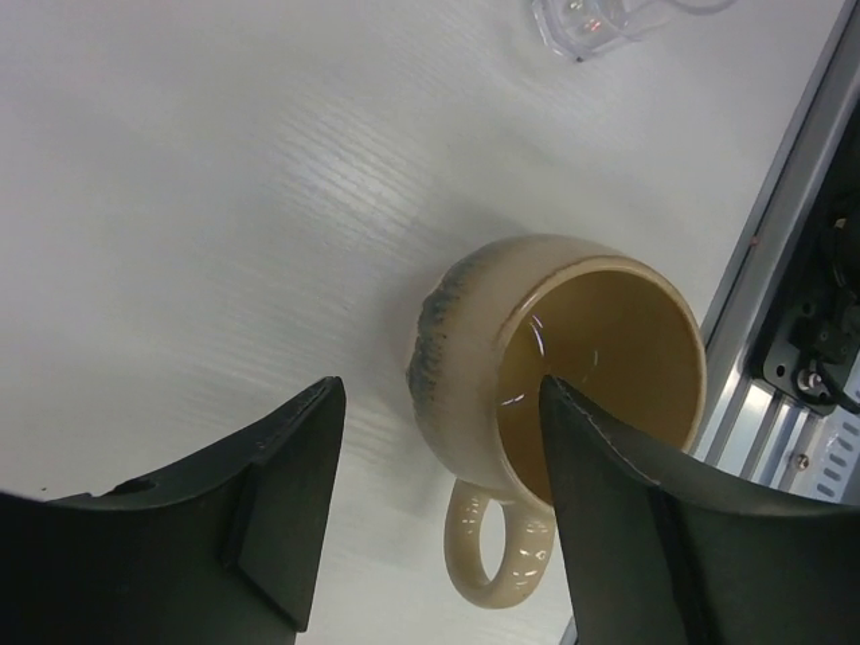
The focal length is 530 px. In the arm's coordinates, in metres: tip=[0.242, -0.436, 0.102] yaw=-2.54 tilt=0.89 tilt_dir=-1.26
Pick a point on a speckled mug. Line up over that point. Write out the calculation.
Speckled mug: pixel (473, 312)
Where the gripper would land: (409, 376)
Error right in the picture: about 0.015 m
Error up in the picture: about 0.021 m
Picture right, in the arm's axes = (cos(yaw), sin(yaw)) = (cos(-2.54), sin(-2.54)) = (-0.824, -0.566)
Picture up, in the arm's axes = (-sin(yaw), cos(yaw)) = (0.566, -0.824)
Move = error right * picture right + error up * picture up = 0.015 * (-0.824, -0.566) + 0.021 * (0.566, -0.824) = (0.000, -0.026) m
Goal = tip + move = (0.242, -0.436) + (0.000, -0.026) = (0.242, -0.462) m
Length of the move = sqrt(0.000^2 + (-0.026)^2) = 0.026 m
Already lined up (within 0.02 m)? 0.026 >= 0.02, so no
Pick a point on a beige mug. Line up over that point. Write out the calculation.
Beige mug: pixel (493, 355)
Where the gripper would land: (409, 376)
Error right in the picture: about 0.016 m
Error up in the picture: about 0.009 m
Picture right, in the arm's axes = (cos(yaw), sin(yaw)) = (cos(-2.54), sin(-2.54)) = (-0.824, -0.566)
Picture up, in the arm's axes = (-sin(yaw), cos(yaw)) = (0.566, -0.824)
Move = error right * picture right + error up * picture up = 0.016 * (-0.824, -0.566) + 0.009 * (0.566, -0.824) = (-0.008, -0.016) m
Goal = tip + move = (0.242, -0.436) + (-0.008, -0.016) = (0.234, -0.452) m
Length of the move = sqrt((-0.008)^2 + (-0.016)^2) = 0.018 m
Already lined up (within 0.02 m)? 0.018 < 0.02, so yes
